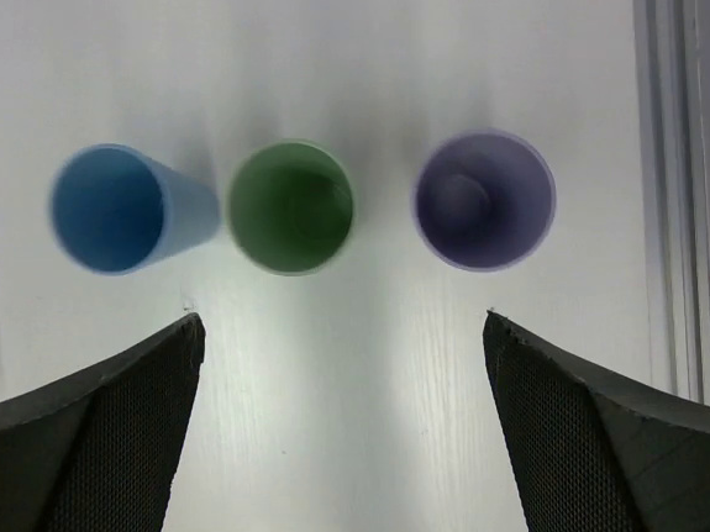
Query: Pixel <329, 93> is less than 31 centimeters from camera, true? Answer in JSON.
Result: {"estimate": false}
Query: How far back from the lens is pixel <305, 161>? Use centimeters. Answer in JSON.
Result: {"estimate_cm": 35.3}
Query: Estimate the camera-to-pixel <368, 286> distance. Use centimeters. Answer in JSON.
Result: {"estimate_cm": 43.6}
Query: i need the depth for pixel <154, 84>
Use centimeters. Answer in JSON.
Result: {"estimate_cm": 43.5}
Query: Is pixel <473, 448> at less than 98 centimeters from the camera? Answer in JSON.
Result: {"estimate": true}
